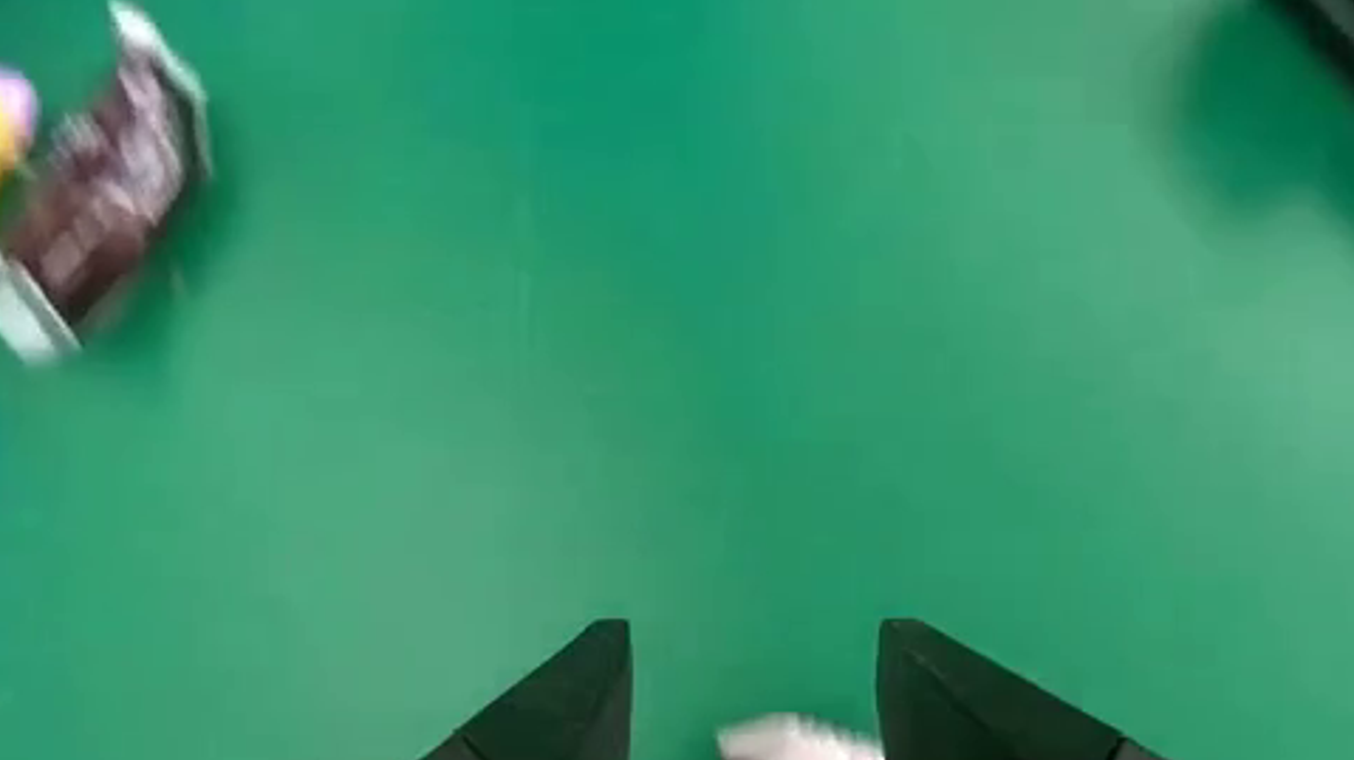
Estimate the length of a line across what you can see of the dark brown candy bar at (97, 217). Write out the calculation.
Physical size ≈ 7.2 cm
Edges: (35, 353), (174, 53)
Size in pixels = √((174 - 35)² + (353 - 53)²) = 331 px
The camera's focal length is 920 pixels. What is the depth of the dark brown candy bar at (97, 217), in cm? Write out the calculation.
Depth = focal length × physical size / size in pixels = 920 × 7.2 / 331 = 20.0 cm
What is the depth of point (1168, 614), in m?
0.16
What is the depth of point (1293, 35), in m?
0.19
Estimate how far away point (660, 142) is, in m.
0.20
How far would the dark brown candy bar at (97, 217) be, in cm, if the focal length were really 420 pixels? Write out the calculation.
Depth = focal length × physical size / size in pixels = 420 × 7.2 / 331 = 9.1 cm
